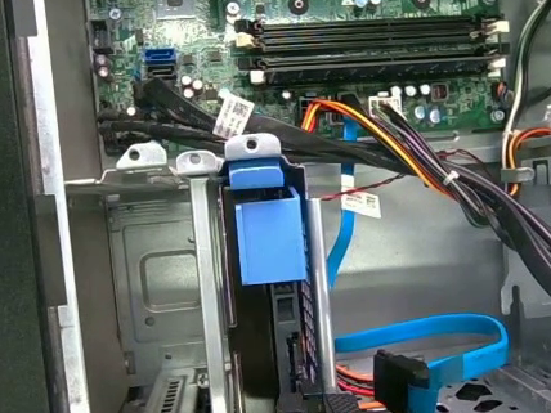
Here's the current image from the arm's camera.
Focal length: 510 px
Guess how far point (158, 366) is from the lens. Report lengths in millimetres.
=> The depth is 309 mm.
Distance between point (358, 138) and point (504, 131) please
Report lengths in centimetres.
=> I get 10.0 cm.
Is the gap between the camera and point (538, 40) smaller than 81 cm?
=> yes
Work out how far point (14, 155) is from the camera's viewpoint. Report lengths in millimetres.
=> That's 139 mm.
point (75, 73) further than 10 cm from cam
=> yes
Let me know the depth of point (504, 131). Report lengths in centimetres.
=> Roughly 30.8 cm from the viewpoint.
